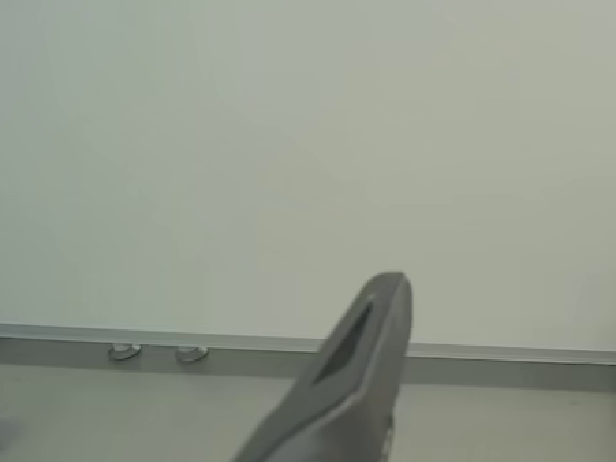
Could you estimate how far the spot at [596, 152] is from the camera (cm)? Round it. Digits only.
60

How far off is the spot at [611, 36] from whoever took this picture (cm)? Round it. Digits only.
55

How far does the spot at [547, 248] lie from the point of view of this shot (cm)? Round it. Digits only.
66

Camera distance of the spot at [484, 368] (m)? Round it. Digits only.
0.81

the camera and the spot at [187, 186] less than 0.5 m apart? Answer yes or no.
No.

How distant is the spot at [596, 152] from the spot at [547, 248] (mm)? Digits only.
116

